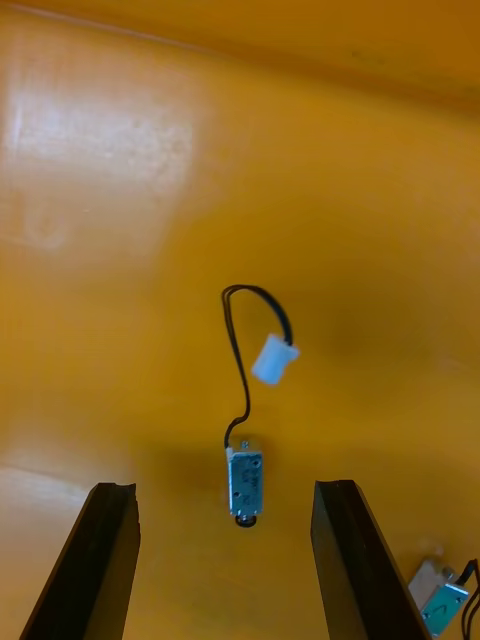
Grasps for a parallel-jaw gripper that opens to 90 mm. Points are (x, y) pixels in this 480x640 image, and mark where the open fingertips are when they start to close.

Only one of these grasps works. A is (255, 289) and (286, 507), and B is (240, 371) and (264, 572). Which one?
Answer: B

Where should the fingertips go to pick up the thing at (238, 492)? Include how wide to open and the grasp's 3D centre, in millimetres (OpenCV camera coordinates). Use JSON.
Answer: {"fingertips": [[192, 480], [296, 479]], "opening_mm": 34, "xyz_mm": [4, 55, 126]}

